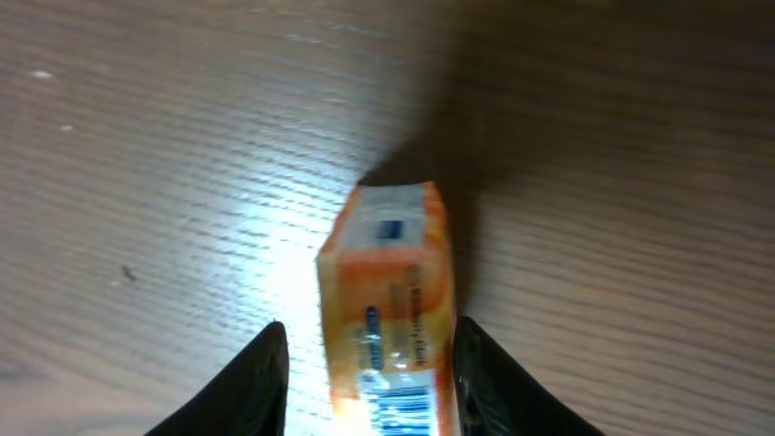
Operator: If I want the jaws centered on the orange snack packet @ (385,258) vertically in the wrist view, how far up or down do I go (cm)?
Robot: Up: 2.7 cm
Operator: Euclidean distance, fingertips → the small barcode (cm)?
Robot: 1.5 cm
Operator: Depth estimate for the orange snack packet, please. Answer in cm.
Robot: 8.2 cm
Operator: teleop check: sideways distance from claw to the orange snack packet (cm)?
Robot: Right: 0.5 cm
